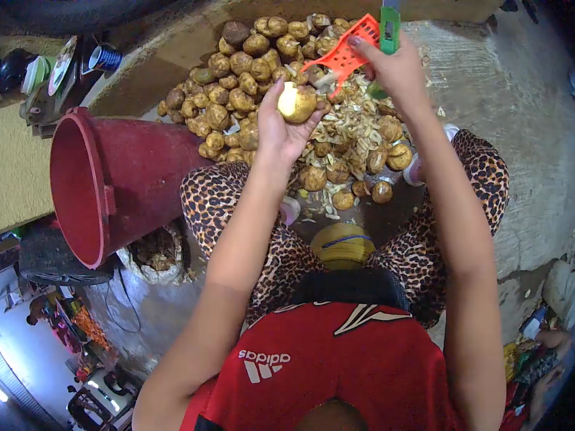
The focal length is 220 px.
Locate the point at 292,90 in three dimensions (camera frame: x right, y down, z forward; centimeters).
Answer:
(1.0, -17.0, 27.0)

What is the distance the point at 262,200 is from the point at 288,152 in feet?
0.244

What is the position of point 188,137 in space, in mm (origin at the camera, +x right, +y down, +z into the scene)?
(-341, -275, 686)

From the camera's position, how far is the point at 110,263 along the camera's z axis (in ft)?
3.306

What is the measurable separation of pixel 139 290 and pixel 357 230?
135.8 centimetres

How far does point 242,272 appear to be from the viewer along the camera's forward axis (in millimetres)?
303

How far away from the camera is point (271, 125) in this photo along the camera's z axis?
0.273 meters

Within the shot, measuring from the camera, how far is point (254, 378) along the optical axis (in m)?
0.168

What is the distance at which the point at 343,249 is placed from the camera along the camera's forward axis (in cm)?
51.1

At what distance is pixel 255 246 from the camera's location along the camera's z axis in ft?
1.012

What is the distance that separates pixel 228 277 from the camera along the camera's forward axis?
0.969 ft

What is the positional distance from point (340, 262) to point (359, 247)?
7.5 cm

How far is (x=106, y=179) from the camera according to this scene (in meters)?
0.342

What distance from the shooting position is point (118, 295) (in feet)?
4.153

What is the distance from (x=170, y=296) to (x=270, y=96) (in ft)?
3.990

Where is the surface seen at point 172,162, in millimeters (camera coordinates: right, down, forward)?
(-326, -153, 561)
